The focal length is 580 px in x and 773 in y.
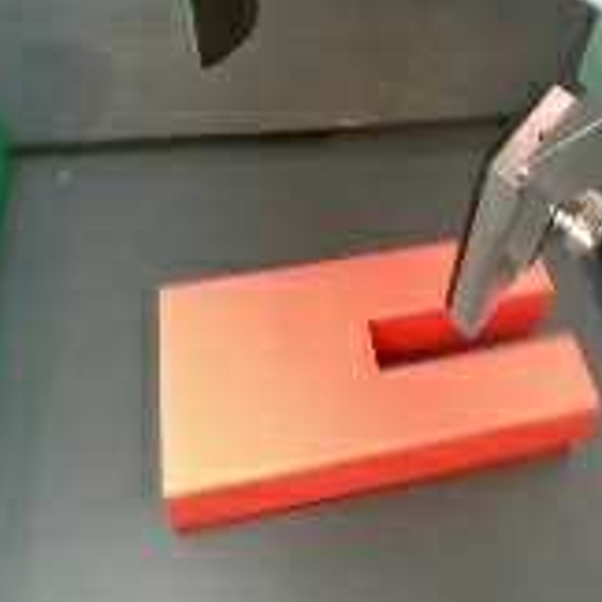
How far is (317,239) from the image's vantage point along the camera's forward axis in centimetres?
26.2

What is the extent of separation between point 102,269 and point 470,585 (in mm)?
174

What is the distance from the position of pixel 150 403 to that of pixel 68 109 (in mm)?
120

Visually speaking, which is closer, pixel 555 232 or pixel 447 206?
pixel 555 232

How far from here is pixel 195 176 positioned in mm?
277

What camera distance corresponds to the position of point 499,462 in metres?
0.217

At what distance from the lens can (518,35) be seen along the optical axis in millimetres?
283

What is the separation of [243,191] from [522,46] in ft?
0.492

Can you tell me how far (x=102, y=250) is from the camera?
0.257m

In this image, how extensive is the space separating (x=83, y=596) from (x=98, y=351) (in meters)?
0.071

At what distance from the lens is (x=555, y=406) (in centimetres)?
20.1

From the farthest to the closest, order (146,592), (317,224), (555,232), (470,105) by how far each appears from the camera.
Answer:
1. (470,105)
2. (317,224)
3. (146,592)
4. (555,232)

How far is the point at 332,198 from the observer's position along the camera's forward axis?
0.274 meters

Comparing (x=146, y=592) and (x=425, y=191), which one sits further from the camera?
(x=425, y=191)

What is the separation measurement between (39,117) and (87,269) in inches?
2.60

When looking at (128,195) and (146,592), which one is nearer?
(146,592)

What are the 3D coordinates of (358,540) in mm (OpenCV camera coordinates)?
(20, 62, 204)

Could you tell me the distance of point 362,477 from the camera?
0.660 ft

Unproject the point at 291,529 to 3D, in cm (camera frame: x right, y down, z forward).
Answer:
(-0.3, 5.9, 20.5)

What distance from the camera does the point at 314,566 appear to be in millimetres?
199

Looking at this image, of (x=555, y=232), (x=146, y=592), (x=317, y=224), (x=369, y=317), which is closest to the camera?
(x=555, y=232)

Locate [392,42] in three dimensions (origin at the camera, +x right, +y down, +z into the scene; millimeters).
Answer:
(45, -95, 278)

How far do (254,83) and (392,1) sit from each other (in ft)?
0.239
